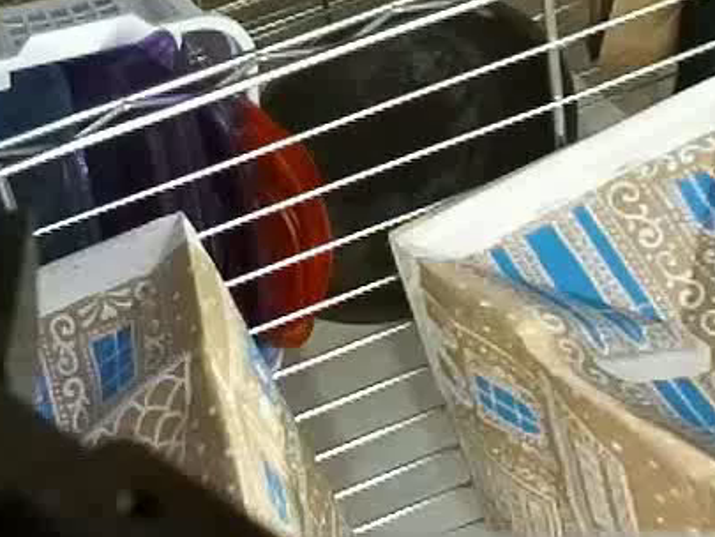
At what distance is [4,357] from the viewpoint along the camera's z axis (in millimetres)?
124

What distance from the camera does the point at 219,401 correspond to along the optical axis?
0.444 meters

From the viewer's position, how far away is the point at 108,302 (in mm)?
498

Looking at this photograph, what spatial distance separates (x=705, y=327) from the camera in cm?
56.2

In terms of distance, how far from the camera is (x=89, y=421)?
47.5 centimetres

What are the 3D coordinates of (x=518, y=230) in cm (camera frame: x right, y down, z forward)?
(6.8, -1.7, 58.1)

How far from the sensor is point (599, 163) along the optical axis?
58.8cm

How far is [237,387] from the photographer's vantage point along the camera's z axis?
47.1cm

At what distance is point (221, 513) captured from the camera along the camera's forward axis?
3.72 inches

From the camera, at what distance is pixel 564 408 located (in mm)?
515
